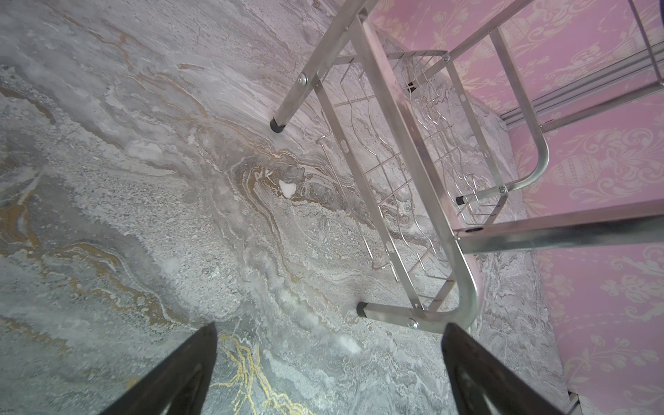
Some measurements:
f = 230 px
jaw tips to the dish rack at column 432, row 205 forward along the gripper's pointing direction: 7.3 centimetres.
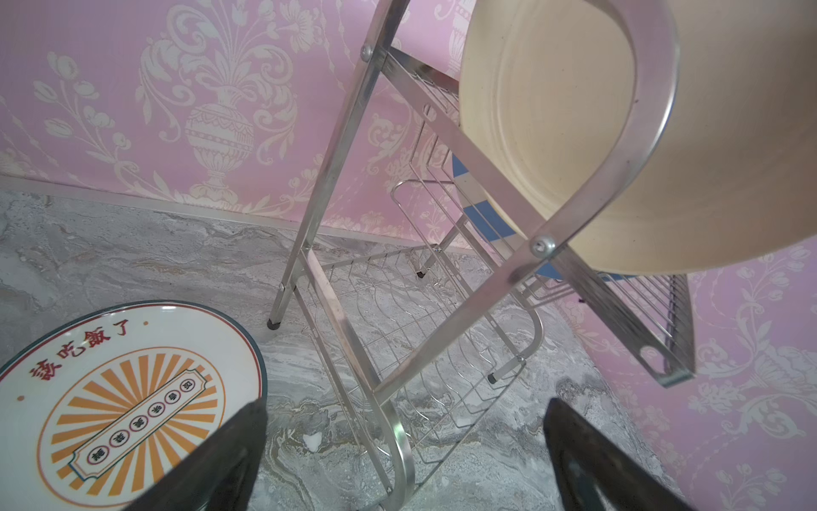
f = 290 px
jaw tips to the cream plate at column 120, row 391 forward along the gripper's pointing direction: 11.9 centimetres.
